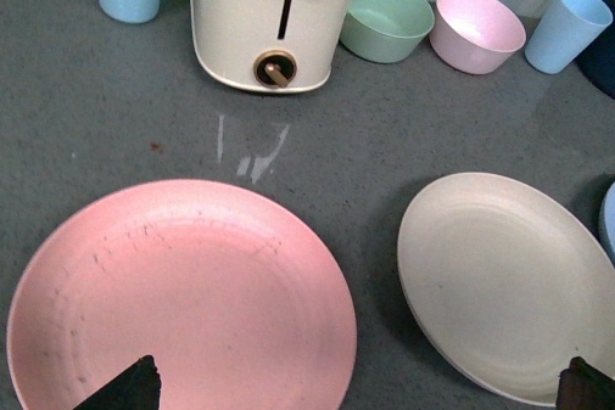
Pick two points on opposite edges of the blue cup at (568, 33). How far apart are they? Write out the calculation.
True span ~ 6.4 cm
Edges: (543, 17), (587, 45)
Span in the image = sqrt((587 - 543)**2 + (45 - 17)**2) = 52 px
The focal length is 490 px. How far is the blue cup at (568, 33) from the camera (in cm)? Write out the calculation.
Distance = focal length * true span / span in the image = 490 * 6.4 / 52 = 60.3 cm
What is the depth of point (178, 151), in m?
0.421
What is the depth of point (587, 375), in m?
0.091
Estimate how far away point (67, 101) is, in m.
0.418
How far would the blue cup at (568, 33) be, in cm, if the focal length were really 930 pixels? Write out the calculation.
Distance = focal length * true span / span in the image = 930 * 6.4 / 52 = 114.5 cm
